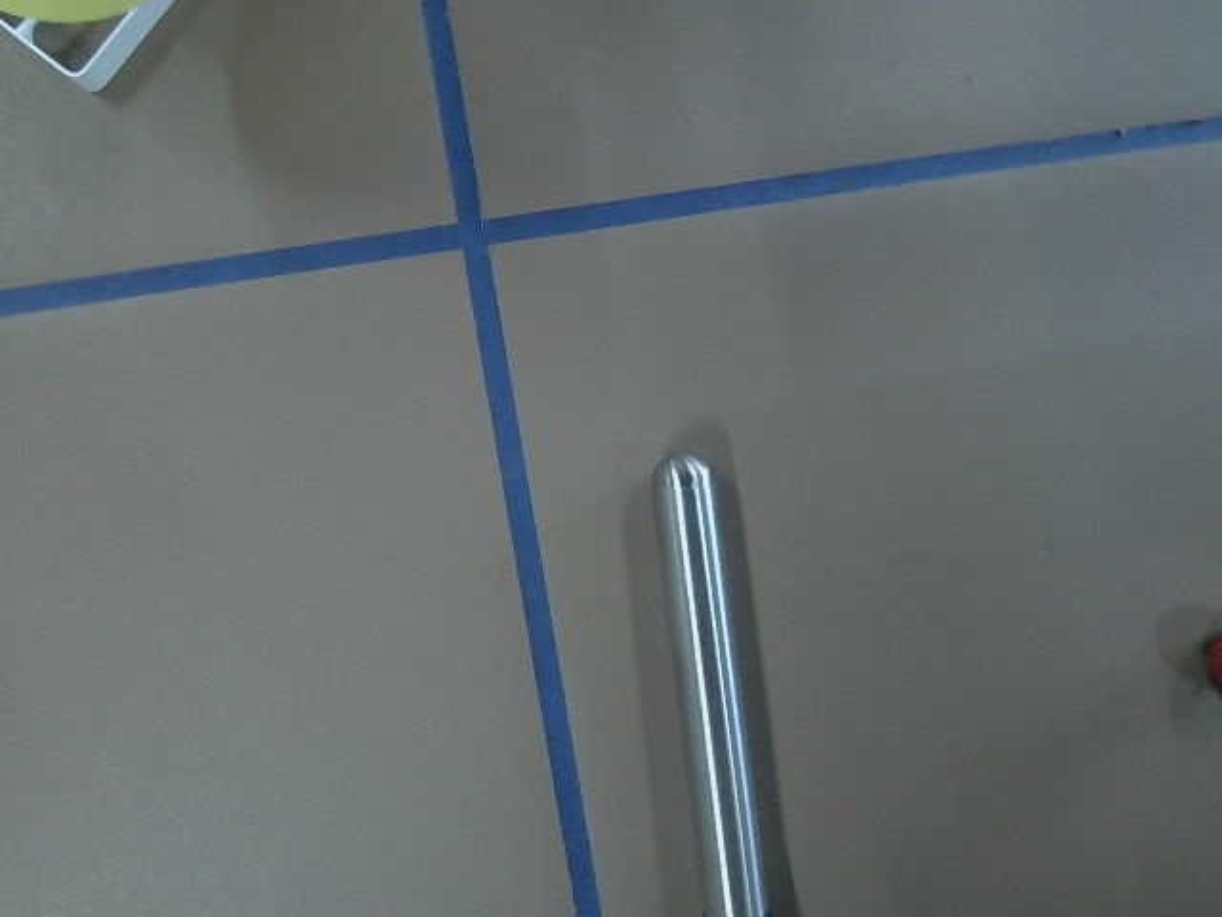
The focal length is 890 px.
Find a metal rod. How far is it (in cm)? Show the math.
Pixel: (684, 488)
Edge pixels: (677, 691), (738, 683)
Span in pixels = sqrt((738 - 677)**2 + (691 - 683)**2) = 62 px
True span ~ 2.3 cm
Depth = focal length * true span / span in pixels = 890 * 2.3 / 62 = 33.0 cm
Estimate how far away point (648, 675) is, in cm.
34.7
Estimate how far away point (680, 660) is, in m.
0.34
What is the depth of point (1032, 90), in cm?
35.7
